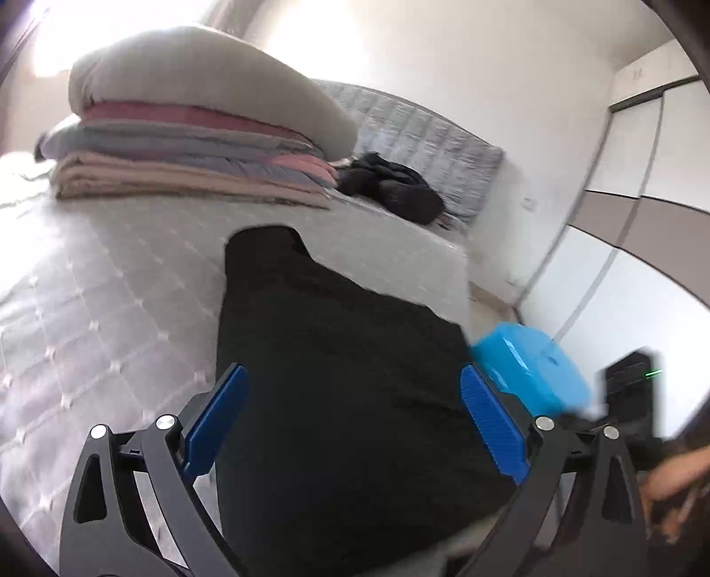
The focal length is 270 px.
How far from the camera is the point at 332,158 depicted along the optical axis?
2.975 feet

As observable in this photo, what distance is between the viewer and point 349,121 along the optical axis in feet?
2.759

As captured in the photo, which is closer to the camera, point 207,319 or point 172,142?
point 207,319

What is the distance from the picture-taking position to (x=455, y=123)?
5.054ft

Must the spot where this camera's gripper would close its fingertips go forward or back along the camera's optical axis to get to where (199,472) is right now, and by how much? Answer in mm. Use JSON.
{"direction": "back", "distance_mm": 72}

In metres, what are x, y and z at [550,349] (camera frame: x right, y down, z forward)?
(0.493, 0.143, 0.545)

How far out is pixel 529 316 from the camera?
1.612 metres

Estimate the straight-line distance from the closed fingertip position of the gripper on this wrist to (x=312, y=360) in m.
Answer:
0.101

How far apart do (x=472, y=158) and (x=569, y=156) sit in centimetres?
76.9

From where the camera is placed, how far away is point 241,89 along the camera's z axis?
52.5 cm

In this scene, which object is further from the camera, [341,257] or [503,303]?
[503,303]

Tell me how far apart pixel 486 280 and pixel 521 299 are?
0.327 metres

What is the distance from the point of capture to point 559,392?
15.72 inches

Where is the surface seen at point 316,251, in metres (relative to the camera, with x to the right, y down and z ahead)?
(-0.077, -0.086, 0.569)

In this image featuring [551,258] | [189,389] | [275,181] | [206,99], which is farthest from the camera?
[551,258]

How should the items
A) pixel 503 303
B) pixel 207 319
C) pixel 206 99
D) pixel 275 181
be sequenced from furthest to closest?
pixel 503 303, pixel 275 181, pixel 206 99, pixel 207 319

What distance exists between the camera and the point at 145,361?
0.210 m

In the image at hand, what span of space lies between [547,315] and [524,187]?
885 millimetres

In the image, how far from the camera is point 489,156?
1.519 metres

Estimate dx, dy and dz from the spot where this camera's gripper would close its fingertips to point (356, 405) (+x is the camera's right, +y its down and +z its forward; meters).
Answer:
(0.003, 0.053, 0.071)

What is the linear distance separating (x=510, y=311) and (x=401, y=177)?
1.317 m

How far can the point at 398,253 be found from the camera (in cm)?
76.6

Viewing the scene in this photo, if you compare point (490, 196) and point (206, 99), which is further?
point (490, 196)

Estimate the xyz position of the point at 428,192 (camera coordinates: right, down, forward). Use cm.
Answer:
(35.8, -47.2, 120.6)

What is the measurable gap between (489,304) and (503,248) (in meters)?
0.435

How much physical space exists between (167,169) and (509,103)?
2.022 meters

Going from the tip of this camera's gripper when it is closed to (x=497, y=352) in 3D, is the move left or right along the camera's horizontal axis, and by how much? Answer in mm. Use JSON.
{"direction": "right", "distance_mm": 318}
